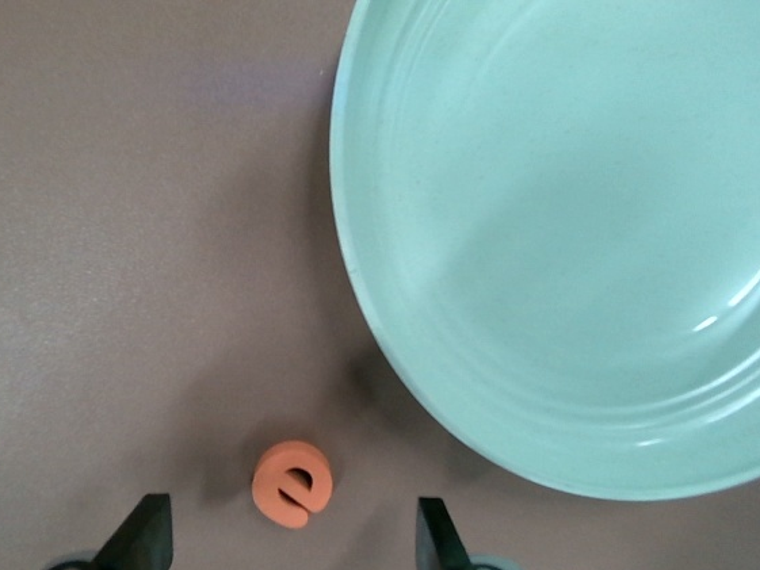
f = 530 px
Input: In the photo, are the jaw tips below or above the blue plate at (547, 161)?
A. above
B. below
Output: B.
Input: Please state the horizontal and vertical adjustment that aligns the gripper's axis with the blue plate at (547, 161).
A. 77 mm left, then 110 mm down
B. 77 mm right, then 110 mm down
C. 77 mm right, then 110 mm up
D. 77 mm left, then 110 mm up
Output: C.
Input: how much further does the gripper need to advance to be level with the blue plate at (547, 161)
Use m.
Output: 0.008 m
